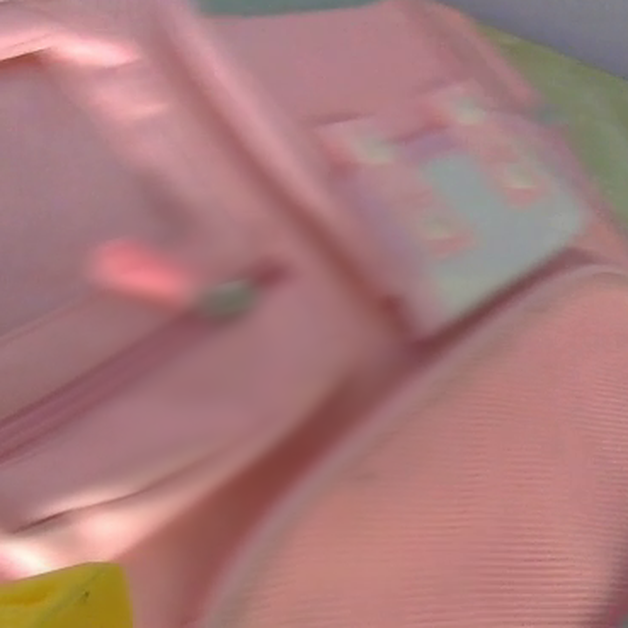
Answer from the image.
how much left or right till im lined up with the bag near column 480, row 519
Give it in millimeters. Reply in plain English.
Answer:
About 28 millimeters to the right, I think.
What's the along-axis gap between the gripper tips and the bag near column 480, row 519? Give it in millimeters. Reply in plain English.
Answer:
About 82 millimeters.
